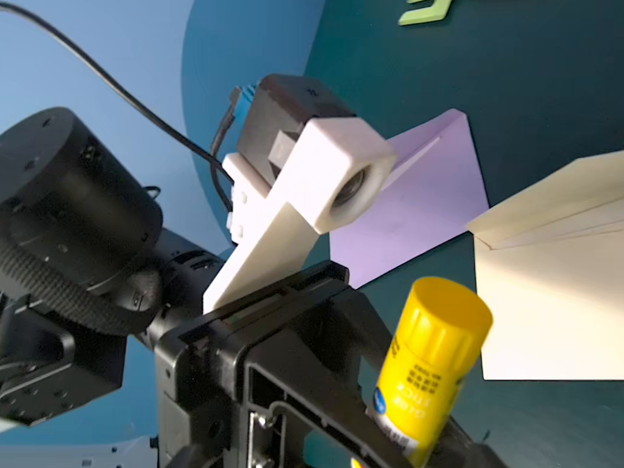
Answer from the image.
Work out which of the glue stick located at (x=447, y=318) and the lilac envelope is closer to the camera. Use a full sentence.

Between the glue stick located at (x=447, y=318) and the lilac envelope, the one more in the foreground is the glue stick.

Sanity check: how long is the glue stick located at (x=447, y=318) really? In cm, please. Use a full sentence.

The true length of the glue stick located at (x=447, y=318), not its pixel size, is 4.9 centimetres.

